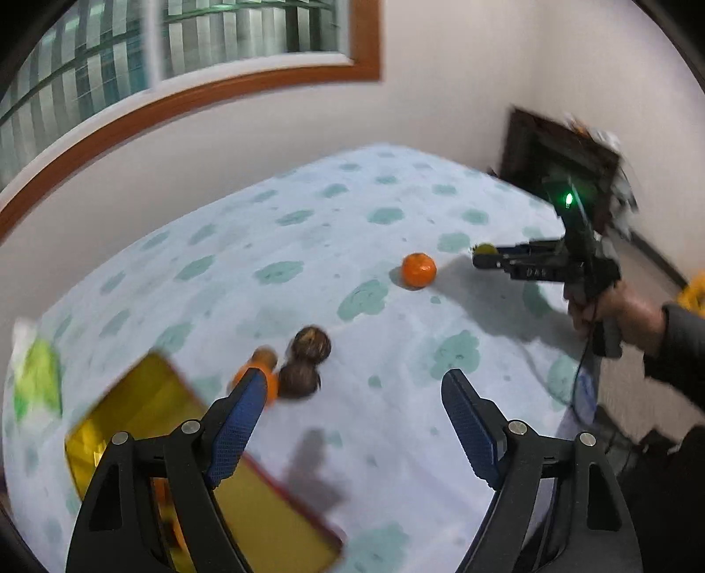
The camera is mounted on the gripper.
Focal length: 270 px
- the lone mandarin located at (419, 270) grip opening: 4.4 cm
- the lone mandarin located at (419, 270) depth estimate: 30.0 cm
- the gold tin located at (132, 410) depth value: 19.1 cm
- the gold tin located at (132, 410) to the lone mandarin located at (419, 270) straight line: 35.1 cm
